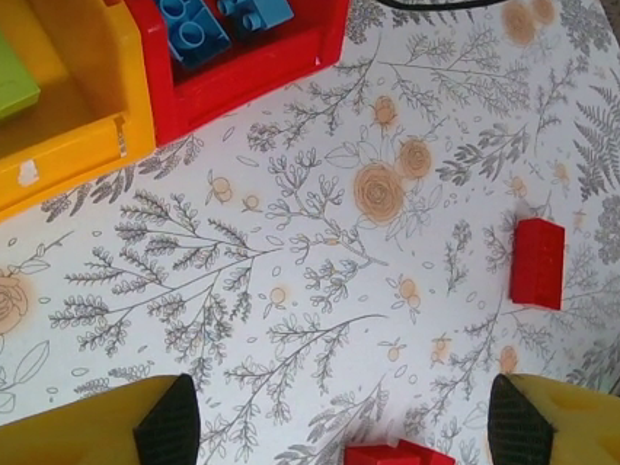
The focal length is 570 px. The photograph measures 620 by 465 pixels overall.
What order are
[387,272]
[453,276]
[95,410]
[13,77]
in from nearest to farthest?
1. [95,410]
2. [13,77]
3. [387,272]
4. [453,276]

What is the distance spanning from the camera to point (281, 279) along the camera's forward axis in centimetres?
32.6

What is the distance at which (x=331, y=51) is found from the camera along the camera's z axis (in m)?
0.310

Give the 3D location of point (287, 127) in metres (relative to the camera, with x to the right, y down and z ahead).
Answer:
(-0.013, -0.063, 0.336)

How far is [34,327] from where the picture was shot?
10.32 inches

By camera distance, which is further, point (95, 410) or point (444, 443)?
point (444, 443)

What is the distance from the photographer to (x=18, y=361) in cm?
25.8

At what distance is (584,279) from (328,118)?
0.890 ft

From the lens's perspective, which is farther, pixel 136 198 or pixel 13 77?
pixel 136 198

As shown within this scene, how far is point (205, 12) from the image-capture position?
0.292 meters

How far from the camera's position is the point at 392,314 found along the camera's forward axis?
0.363 m

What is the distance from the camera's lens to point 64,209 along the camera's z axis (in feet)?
0.891

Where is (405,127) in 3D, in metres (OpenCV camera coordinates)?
(0.065, -0.072, 0.383)

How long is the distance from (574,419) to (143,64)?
0.676 feet

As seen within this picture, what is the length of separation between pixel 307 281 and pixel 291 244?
0.023 metres

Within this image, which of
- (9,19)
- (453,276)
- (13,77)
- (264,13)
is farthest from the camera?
(453,276)

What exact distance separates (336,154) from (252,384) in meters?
0.144

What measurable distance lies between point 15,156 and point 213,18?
127mm

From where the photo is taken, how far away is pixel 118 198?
285 millimetres

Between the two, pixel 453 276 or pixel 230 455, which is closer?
pixel 230 455

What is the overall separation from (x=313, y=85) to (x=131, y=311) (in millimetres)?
170

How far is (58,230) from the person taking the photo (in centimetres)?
27.0

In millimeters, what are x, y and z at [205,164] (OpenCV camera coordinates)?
(-56, -37, 308)
